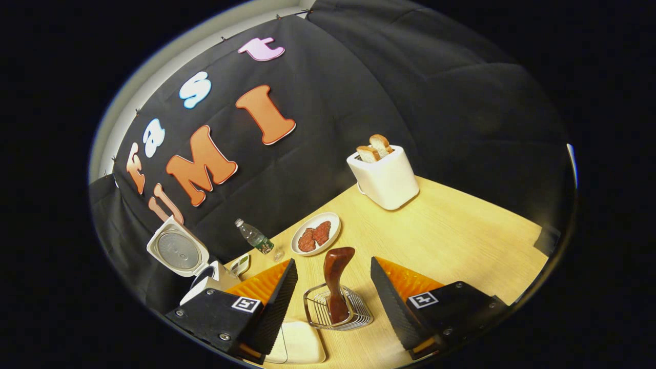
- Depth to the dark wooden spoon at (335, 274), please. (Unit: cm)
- Around 14.1 cm.
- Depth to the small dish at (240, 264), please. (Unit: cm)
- Around 64.6 cm.
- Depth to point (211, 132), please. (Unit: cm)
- Around 55.6 cm.
